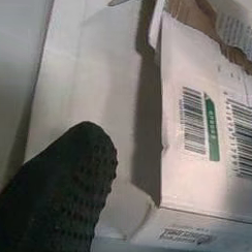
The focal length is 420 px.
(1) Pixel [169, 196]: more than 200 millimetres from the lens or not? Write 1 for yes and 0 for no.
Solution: 0
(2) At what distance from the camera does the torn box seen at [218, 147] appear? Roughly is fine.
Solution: The distance from the camera to the torn box seen at [218, 147] is 126 millimetres.
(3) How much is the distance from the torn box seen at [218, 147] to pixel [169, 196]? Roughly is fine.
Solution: A straight line from the torn box seen at [218, 147] to pixel [169, 196] would be 25 millimetres long.
